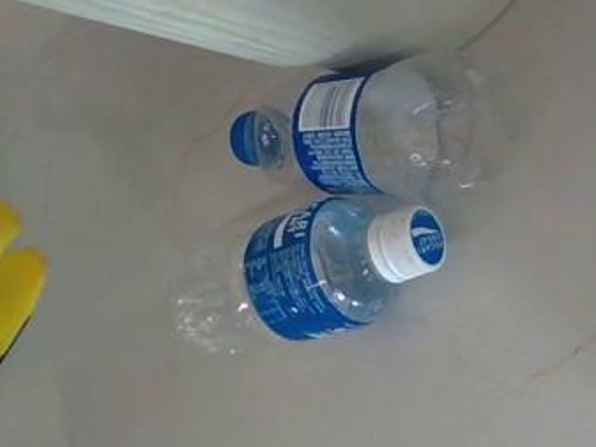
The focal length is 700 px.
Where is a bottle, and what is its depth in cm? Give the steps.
Pixel: (324, 265)
Endpoints: (294, 213), (322, 337)
Size in pixels = √((322 - 294)² + (337 - 213)²) = 127 px
Real size ≈ 5.9 cm
Distance = focal length · real size / size in pixels = 700 · 5.9 / 127 = 32.5 cm
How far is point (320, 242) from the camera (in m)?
0.312
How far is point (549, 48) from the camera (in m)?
0.296
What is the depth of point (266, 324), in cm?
33.9
